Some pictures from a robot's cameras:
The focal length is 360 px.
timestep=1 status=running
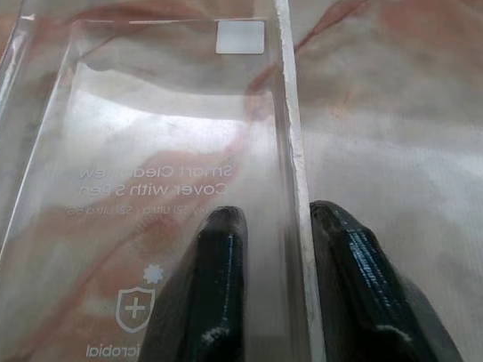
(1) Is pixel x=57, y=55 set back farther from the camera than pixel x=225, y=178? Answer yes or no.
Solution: Yes.
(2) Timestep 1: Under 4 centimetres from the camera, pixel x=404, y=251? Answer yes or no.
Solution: No.
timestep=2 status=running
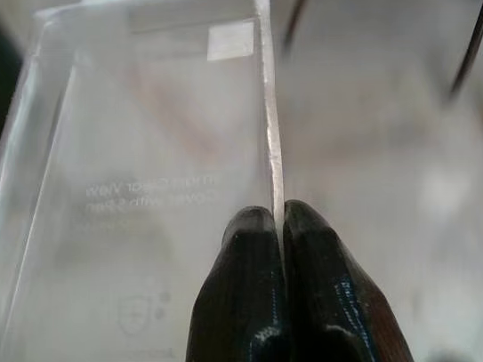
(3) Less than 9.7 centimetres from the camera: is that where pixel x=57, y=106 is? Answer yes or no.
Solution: No.
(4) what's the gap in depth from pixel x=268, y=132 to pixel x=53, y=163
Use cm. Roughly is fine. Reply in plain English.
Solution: It's 4 centimetres farther away.
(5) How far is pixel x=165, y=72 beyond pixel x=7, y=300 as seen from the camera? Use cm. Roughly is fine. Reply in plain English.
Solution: Around 2 centimetres, I think.
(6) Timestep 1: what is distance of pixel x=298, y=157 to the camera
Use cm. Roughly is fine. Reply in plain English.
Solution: It's 12 centimetres away.
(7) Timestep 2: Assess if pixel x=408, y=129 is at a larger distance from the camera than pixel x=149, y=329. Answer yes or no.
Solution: Yes.
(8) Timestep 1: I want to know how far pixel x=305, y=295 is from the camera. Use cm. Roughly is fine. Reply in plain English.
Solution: 9 centimetres.
